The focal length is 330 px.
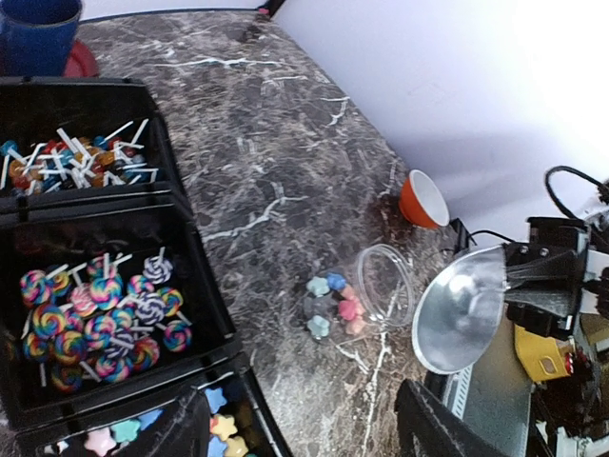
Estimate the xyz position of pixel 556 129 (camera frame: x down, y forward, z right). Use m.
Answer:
(-0.224, 0.543, 0.578)

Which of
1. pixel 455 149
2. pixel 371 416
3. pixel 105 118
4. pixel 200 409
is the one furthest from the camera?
pixel 455 149

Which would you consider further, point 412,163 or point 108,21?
point 412,163

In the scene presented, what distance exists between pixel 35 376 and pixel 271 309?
0.228 m

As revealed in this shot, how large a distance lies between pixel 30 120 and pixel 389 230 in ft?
1.669

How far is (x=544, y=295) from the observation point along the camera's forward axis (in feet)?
0.608

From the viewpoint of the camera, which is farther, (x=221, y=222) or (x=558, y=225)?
(x=221, y=222)

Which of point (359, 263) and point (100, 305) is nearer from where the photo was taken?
point (100, 305)

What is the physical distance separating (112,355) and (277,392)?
6.25 inches

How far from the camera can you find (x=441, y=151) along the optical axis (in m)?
0.716

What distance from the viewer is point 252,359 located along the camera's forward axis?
0.938ft

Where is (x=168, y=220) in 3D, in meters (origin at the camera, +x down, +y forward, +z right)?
(-0.007, 0.236, -0.097)

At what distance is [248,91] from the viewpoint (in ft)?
1.530

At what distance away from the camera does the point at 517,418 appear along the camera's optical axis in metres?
0.564

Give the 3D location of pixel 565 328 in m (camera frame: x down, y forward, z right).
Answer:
(0.083, 0.199, 0.225)

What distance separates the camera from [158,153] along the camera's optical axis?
0.902ft

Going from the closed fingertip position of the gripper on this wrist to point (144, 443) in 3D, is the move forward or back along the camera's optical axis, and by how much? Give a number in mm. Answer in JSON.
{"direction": "back", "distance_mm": 35}

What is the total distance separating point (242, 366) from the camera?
0.755ft

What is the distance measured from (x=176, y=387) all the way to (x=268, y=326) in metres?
0.154

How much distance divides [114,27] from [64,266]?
35.9 centimetres

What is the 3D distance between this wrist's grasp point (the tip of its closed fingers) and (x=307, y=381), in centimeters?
23.9

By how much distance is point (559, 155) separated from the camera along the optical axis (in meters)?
0.566

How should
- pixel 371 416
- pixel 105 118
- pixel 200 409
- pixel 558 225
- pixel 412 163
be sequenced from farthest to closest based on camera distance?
1. pixel 412 163
2. pixel 371 416
3. pixel 105 118
4. pixel 558 225
5. pixel 200 409

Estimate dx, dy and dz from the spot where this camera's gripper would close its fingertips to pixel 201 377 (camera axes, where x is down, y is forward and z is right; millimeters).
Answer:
(35, 85, -60)

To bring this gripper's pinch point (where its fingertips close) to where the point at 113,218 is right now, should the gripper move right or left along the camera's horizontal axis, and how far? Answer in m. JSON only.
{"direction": "left", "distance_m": 0.125}

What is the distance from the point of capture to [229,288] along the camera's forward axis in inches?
12.06

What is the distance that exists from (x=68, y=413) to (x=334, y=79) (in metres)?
0.811
